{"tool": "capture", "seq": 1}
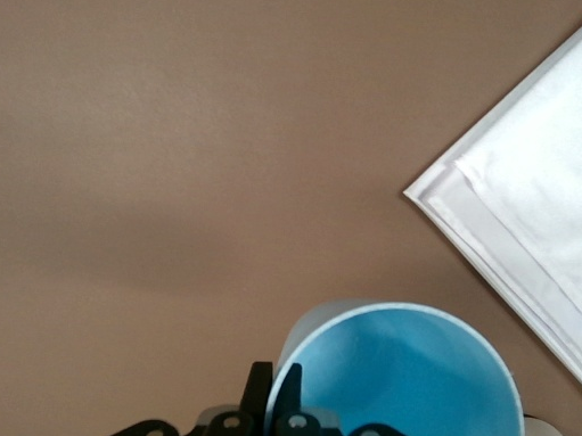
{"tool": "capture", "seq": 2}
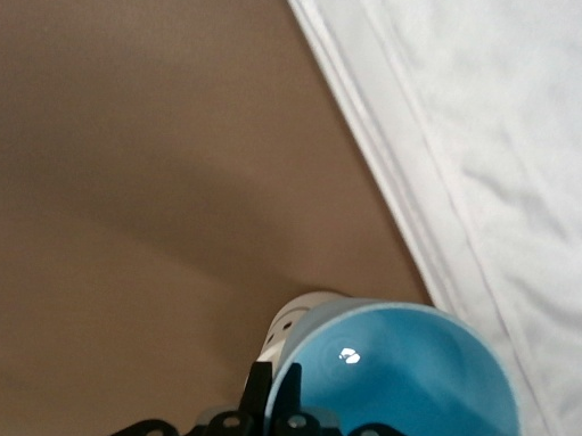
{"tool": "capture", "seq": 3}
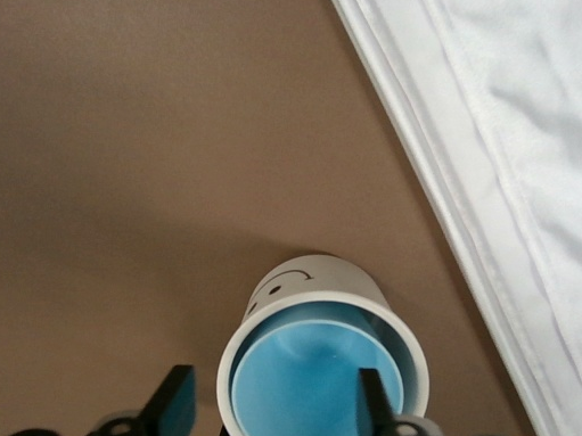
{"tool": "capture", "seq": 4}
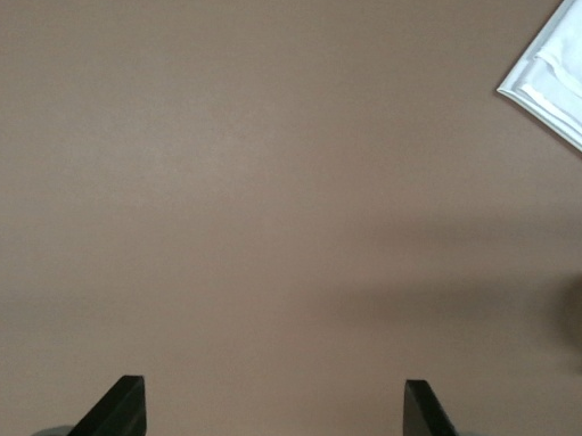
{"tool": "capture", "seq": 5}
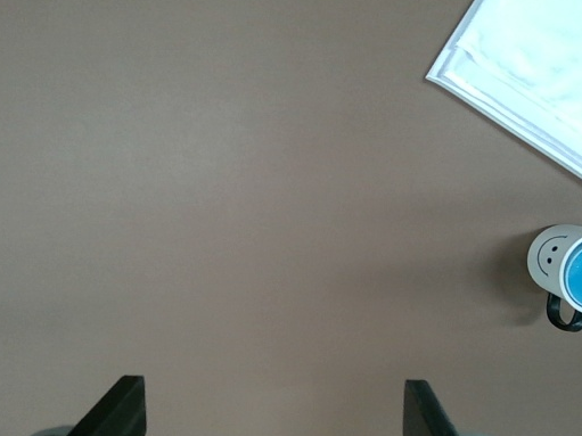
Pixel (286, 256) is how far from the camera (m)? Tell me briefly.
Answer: Roughly 0.605 meters.
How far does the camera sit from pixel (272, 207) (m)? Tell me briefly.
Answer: Depth: 0.600 meters.
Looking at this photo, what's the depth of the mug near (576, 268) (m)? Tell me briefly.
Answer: 0.499 meters.
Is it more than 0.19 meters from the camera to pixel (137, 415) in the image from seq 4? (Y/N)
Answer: N
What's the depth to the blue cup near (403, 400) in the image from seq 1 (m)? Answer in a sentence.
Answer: It's 0.195 meters away.
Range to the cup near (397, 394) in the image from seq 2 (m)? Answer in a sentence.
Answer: That's 0.200 meters.
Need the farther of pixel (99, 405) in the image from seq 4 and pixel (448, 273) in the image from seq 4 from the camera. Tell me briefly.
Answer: pixel (448, 273) in the image from seq 4
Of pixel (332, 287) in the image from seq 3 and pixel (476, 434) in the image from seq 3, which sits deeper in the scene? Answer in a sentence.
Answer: Pixel (476, 434) in the image from seq 3 lies farther out.
